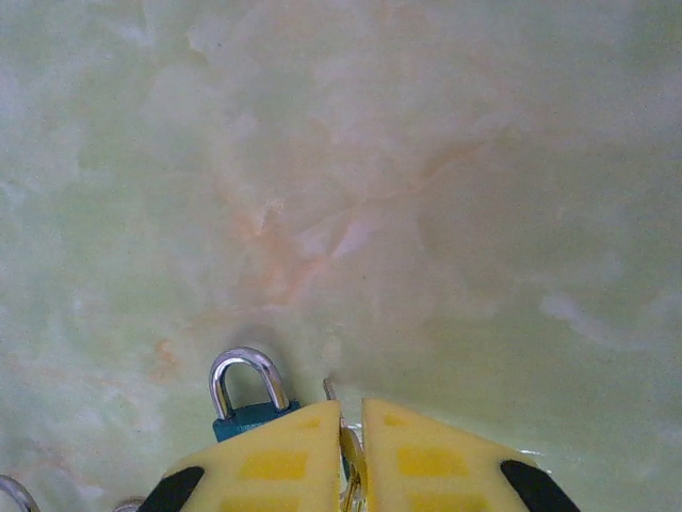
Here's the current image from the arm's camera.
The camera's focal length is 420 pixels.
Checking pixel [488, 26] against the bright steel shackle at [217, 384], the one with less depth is pixel [488, 26].
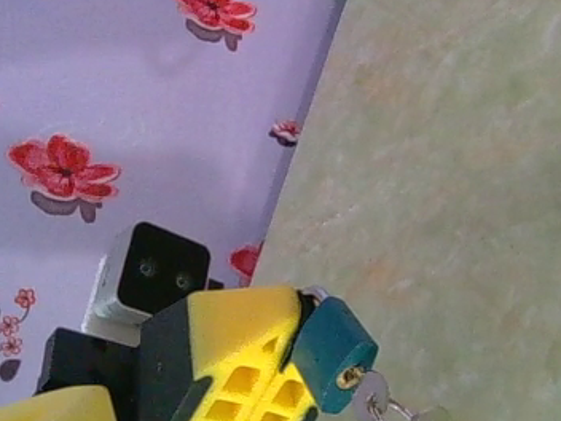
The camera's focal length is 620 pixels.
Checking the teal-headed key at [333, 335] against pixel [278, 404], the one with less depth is the teal-headed key at [333, 335].
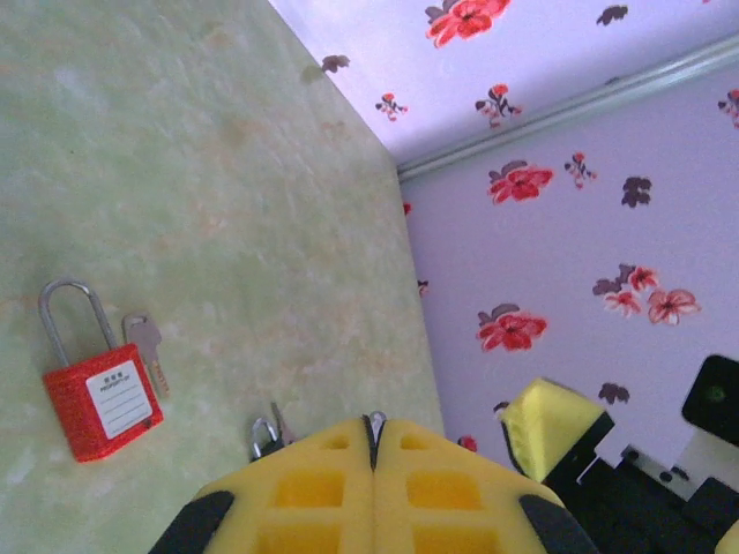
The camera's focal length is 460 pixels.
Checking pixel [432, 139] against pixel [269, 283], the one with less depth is pixel [269, 283].
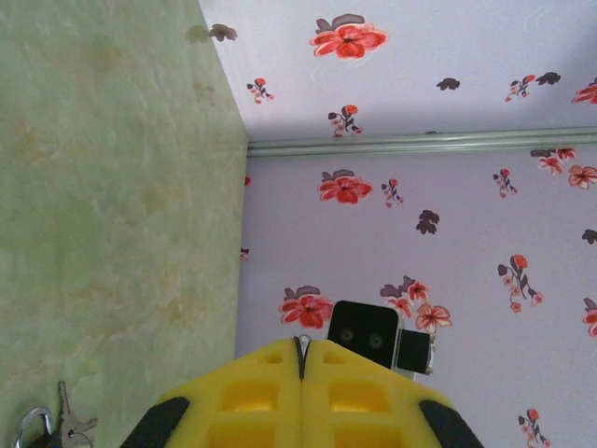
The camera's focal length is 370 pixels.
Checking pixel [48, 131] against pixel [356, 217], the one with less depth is pixel [48, 131].
